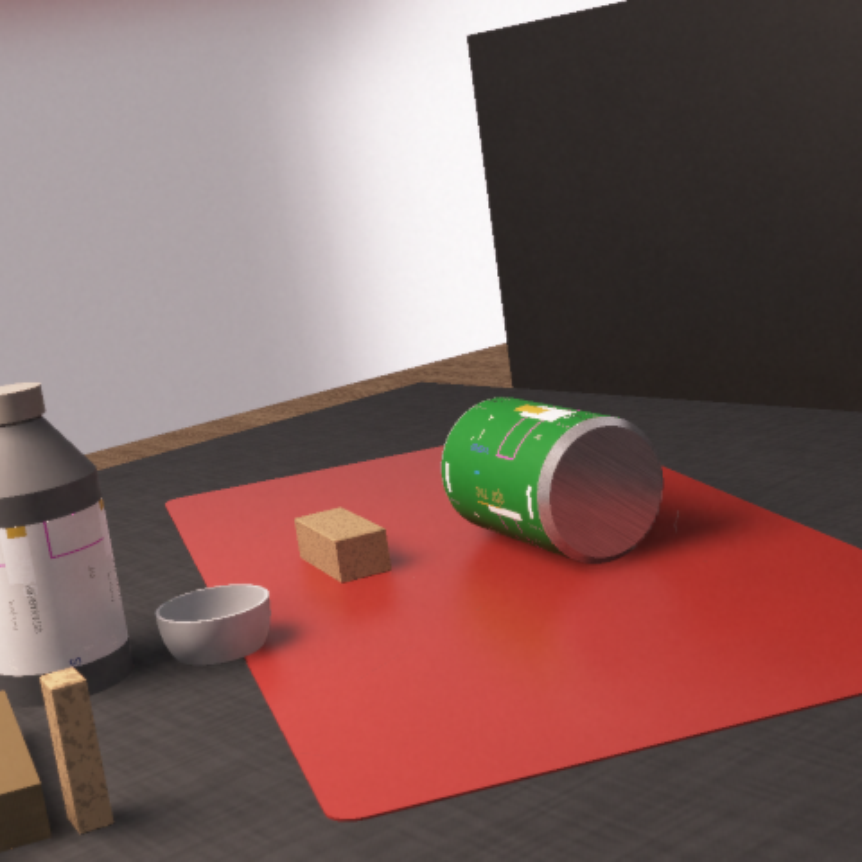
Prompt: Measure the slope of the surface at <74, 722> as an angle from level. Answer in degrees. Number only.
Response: 90

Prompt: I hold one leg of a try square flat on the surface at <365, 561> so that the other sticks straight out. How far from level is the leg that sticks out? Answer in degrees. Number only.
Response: 0

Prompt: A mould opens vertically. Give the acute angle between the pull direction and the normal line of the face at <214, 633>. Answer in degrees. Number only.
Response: 84

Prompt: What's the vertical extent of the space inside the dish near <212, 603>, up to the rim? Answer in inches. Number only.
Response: 0.7

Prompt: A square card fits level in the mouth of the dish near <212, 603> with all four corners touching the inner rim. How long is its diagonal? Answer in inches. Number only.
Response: 2.0

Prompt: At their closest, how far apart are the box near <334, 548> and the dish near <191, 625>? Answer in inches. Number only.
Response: 2.7

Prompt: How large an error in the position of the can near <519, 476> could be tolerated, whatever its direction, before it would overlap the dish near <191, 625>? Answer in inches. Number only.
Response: 5.2

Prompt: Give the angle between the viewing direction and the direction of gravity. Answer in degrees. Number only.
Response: 79

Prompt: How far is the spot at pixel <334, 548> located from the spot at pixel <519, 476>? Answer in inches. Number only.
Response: 4.2

